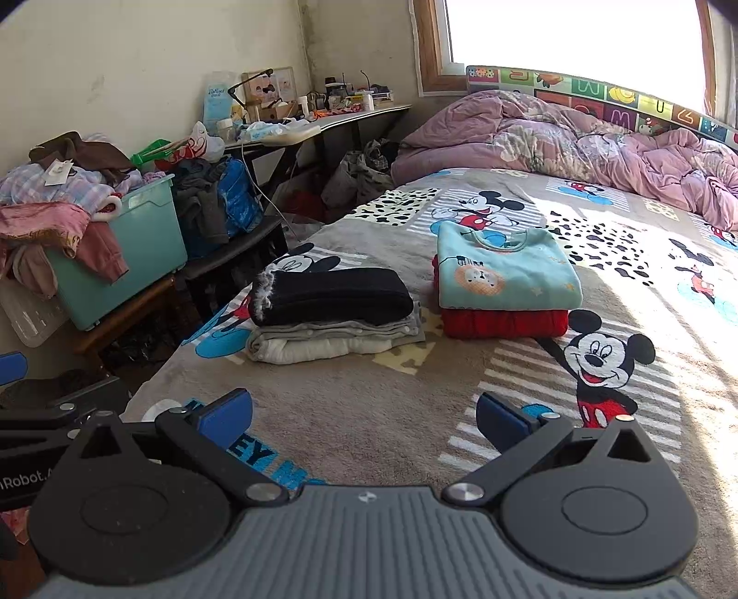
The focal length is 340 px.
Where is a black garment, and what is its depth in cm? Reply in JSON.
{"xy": [372, 296], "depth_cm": 47.2}
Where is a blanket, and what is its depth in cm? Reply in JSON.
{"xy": [488, 130], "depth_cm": 123.2}
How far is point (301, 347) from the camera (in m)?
0.474
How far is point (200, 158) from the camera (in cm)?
100.5
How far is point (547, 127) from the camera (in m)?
1.121
